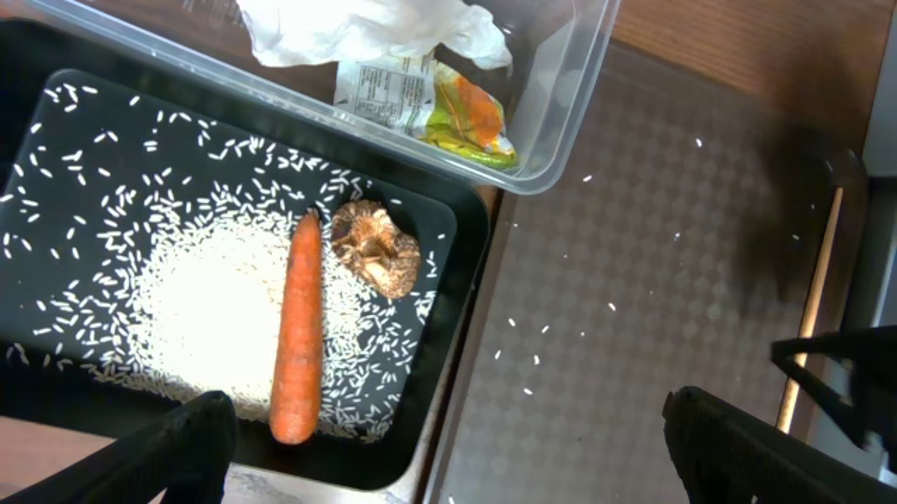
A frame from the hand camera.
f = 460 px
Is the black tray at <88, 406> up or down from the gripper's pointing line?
down
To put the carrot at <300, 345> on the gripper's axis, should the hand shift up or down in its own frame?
down
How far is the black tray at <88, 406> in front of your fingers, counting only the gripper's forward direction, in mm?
about 115 millimetres
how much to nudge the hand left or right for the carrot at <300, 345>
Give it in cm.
8.7 centimetres to the left
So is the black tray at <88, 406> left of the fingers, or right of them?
left
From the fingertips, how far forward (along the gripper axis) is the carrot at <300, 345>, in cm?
about 14.1 centimetres
